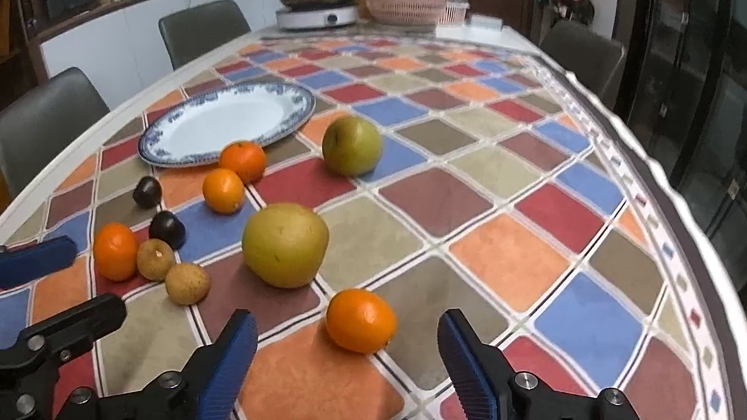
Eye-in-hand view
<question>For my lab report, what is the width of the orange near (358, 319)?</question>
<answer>3.3 centimeters</answer>
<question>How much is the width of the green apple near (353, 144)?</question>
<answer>4.8 centimeters</answer>
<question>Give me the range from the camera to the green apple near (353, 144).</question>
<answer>24.3 centimeters</answer>
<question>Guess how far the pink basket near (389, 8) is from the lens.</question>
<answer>70.0 centimeters</answer>
